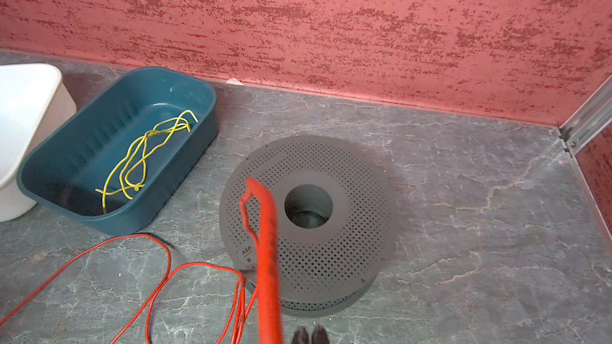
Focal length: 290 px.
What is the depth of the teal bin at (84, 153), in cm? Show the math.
True size ≈ 17.1 cm
Edge pixels: (79, 111), (178, 186)
Size in the image = sqrt((178 - 79)^2 + (186 - 111)^2) = 124 px
Distance = focal length * true size / size in the image = 290 * 17.1 / 124 = 40.0 cm
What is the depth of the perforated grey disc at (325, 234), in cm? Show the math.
True size ≈ 20.0 cm
Edge pixels: (246, 157), (373, 281)
Size in the image = sqrt((373 - 246)^2 + (281 - 157)^2) = 177 px
Distance = focal length * true size / size in the image = 290 * 20.0 / 177 = 32.8 cm
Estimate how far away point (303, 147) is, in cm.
37.9
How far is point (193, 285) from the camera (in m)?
0.345
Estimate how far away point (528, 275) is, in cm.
36.1
